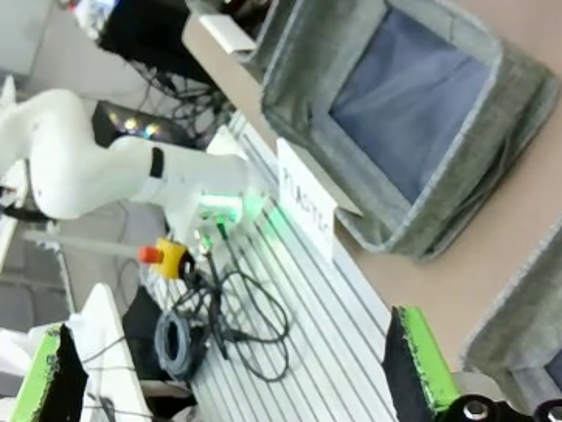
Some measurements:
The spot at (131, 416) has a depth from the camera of 41.2 in.
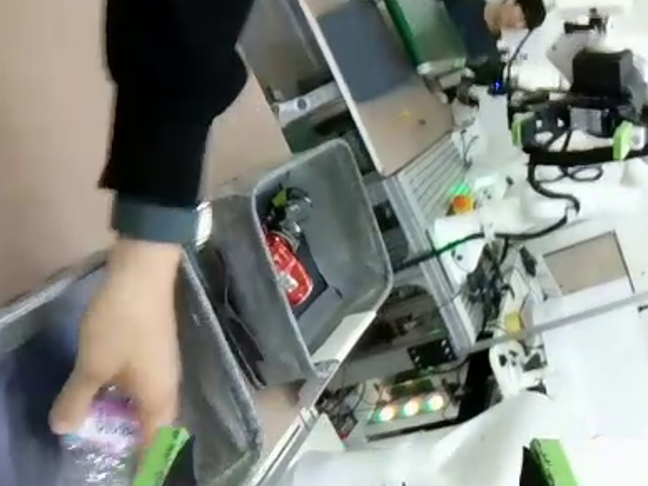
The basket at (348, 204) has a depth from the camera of 33.2 in.
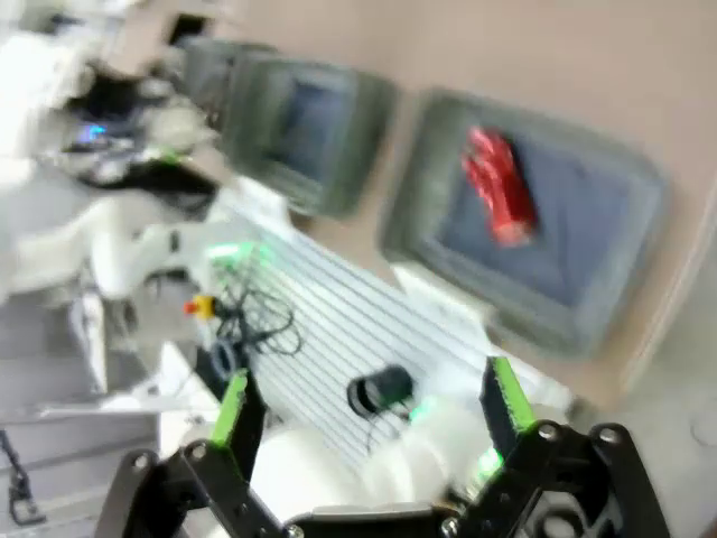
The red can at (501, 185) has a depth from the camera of 16.7 in.
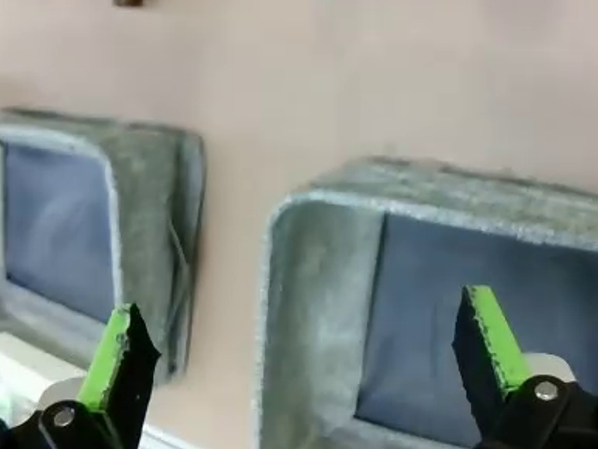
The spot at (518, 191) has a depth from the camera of 12.7 in.
